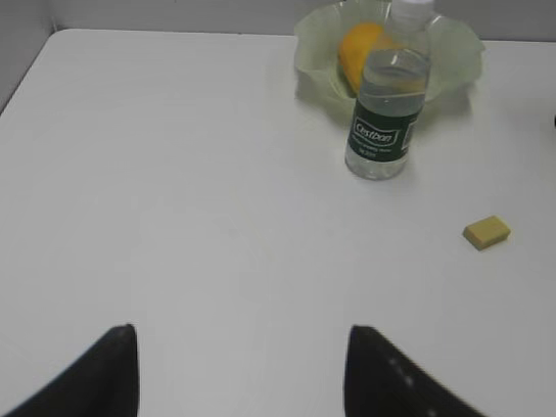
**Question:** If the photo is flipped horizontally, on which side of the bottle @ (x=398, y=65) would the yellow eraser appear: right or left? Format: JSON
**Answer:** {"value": "left"}

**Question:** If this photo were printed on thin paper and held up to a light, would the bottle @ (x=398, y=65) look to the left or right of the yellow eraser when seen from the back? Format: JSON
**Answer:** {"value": "right"}

